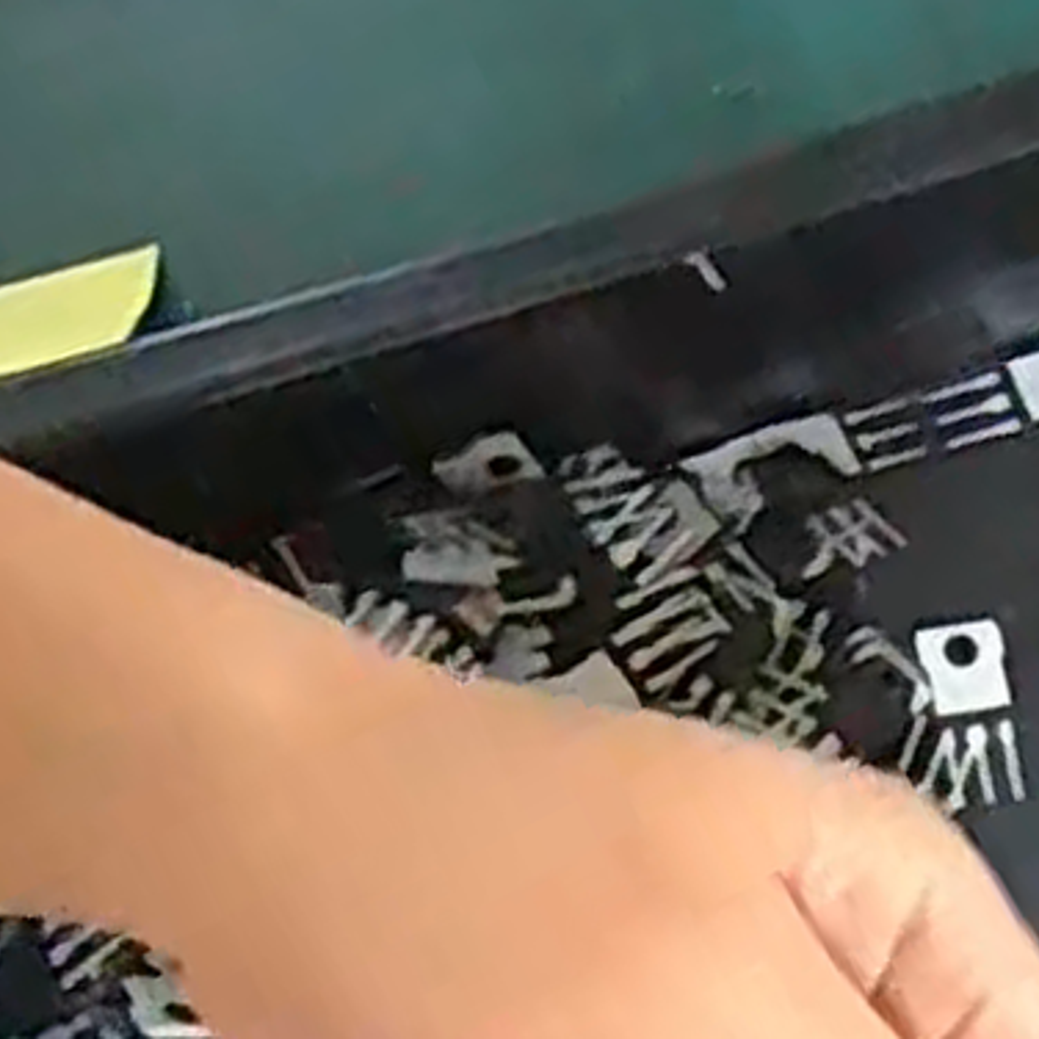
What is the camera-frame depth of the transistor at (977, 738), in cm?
36.0
